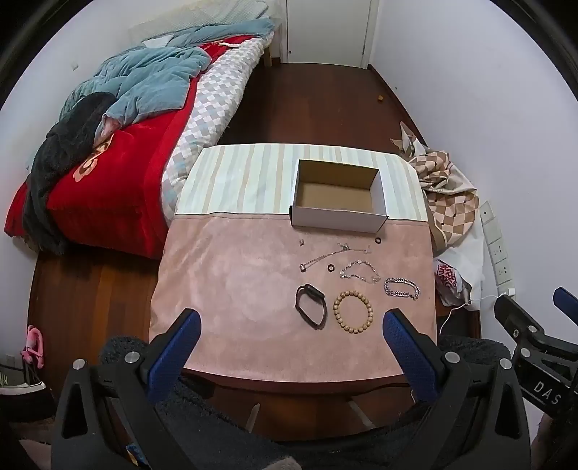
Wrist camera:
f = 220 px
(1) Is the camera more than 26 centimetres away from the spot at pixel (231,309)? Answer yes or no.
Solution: yes
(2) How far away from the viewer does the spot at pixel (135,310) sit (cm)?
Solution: 77.2 centimetres
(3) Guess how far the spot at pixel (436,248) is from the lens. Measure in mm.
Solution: 714 millimetres
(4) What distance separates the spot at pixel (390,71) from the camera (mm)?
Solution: 1336 millimetres
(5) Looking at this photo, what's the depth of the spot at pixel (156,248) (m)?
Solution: 0.597 metres
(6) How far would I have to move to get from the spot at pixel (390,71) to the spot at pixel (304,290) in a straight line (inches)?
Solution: 80.0 inches
